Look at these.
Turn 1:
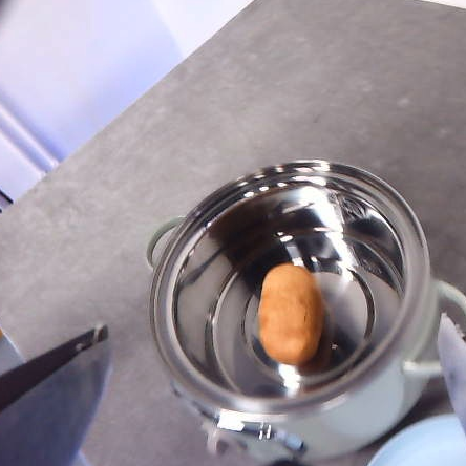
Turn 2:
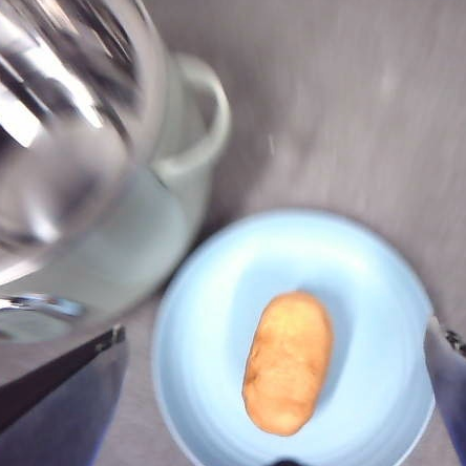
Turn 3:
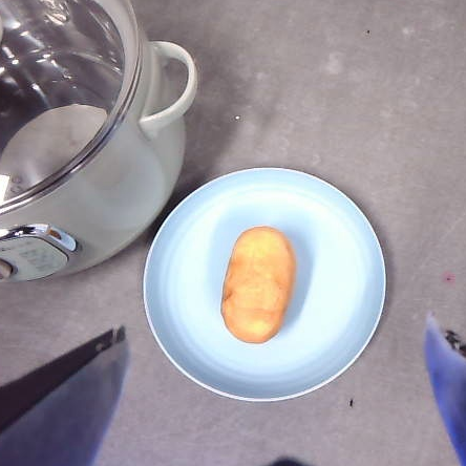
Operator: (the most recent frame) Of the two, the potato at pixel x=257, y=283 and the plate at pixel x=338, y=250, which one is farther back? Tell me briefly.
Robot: The plate sits farther back.
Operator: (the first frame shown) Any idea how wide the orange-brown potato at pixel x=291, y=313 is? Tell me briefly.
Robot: I'd put it at 6.0 cm.
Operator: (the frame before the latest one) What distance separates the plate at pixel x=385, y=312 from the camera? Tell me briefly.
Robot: Roughly 35.5 cm.
